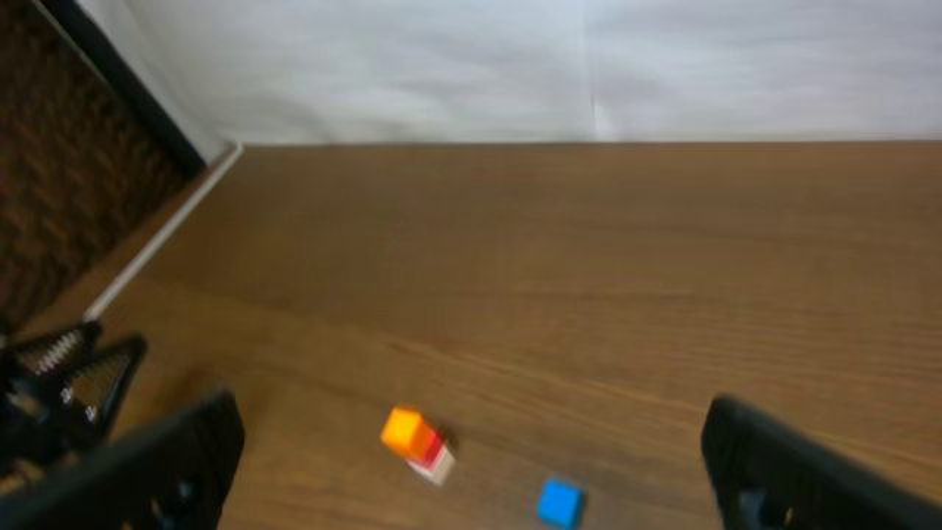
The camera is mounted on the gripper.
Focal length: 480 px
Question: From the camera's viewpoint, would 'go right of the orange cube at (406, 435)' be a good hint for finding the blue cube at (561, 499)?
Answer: Yes.

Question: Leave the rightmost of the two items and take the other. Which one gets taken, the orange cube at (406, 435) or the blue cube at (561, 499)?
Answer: The orange cube.

